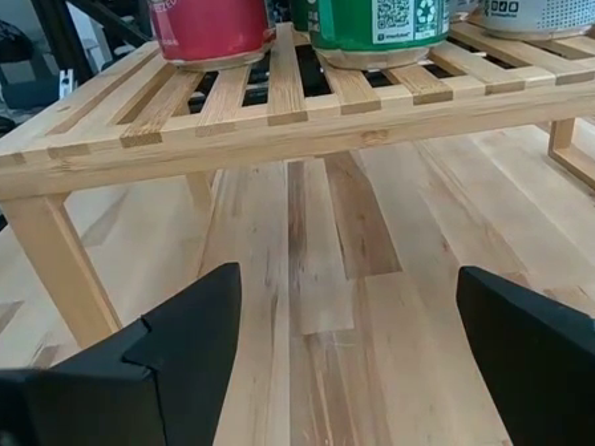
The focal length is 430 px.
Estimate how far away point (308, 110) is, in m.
0.159
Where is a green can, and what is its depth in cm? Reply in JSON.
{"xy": [379, 13], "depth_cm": 17.6}
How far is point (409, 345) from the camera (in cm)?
27.2
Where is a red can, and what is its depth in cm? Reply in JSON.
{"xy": [213, 27], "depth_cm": 21.6}
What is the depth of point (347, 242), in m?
0.373
